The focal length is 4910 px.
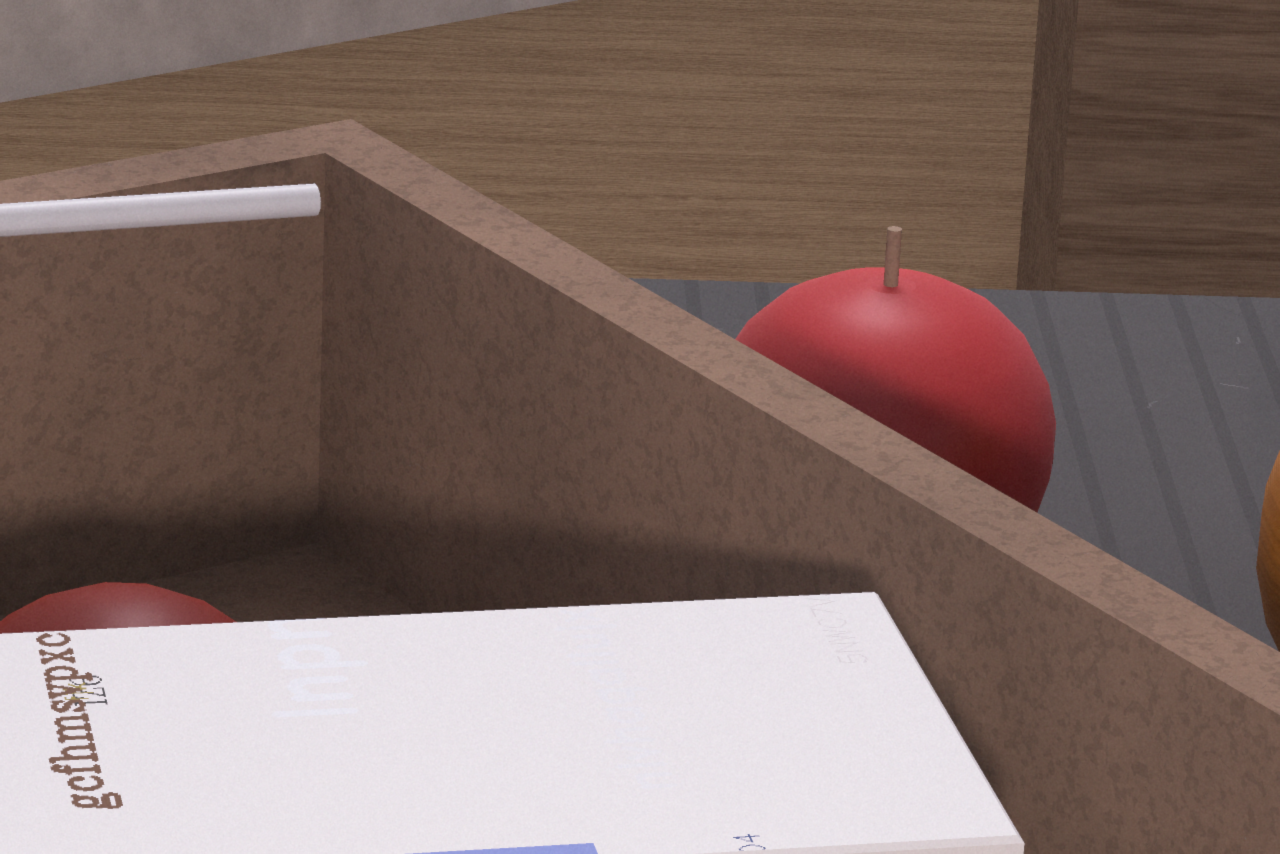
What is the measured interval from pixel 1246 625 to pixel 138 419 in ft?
0.64

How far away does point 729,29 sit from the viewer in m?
4.11

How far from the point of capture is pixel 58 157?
3746 mm

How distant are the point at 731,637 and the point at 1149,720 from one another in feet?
0.19

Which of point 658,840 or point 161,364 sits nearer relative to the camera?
point 658,840

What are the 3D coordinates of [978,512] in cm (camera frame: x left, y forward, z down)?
(-4.8, 70.0, 1.2)

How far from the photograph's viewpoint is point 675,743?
0.64 metres

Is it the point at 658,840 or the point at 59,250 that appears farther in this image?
the point at 59,250

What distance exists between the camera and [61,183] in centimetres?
80.7

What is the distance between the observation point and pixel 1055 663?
68.2 centimetres

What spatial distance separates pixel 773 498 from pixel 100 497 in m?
0.14

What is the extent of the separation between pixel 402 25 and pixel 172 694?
3.44 metres

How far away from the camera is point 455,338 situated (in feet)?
2.63

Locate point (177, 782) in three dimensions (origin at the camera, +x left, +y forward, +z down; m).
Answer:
(0.058, 0.620, 0.045)

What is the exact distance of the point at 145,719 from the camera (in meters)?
0.64

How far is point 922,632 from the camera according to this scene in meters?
0.71

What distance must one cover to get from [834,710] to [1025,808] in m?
0.06

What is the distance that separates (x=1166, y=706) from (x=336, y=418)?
0.22m

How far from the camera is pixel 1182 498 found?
0.90 meters

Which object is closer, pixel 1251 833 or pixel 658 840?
pixel 658 840

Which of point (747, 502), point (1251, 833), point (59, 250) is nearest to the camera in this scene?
point (1251, 833)

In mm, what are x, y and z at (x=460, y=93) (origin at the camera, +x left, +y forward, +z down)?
(143, 3925, -267)

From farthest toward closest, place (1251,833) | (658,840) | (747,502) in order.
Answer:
1. (747,502)
2. (1251,833)
3. (658,840)
